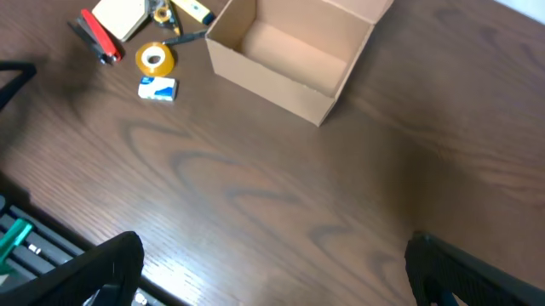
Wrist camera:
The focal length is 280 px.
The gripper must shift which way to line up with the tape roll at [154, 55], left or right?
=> left
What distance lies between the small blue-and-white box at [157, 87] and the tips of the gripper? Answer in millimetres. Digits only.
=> 398
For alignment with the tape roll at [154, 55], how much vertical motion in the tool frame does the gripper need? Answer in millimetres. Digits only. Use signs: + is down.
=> -28
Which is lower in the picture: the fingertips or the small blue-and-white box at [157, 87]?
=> the fingertips
